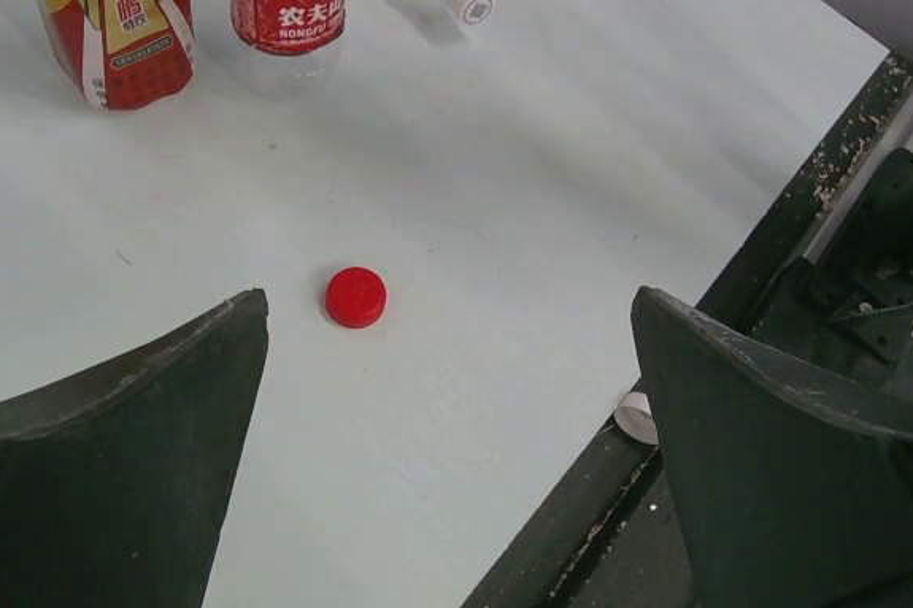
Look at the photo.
Rotate the picture 270 degrees clockwise. Does the red cap near (354, 297) end up above or below the loose white cap near (635, 416)?
Answer:
Below.
For someone behind the camera facing the same way, is the loose white cap near (635, 416) on their right-hand side?
Answer:
Yes.
If you rotated this photo by 180 degrees, would the red cap near (354, 297) be the lower of the two, compared with the loose white cap near (635, 416)?
Answer:
Yes.
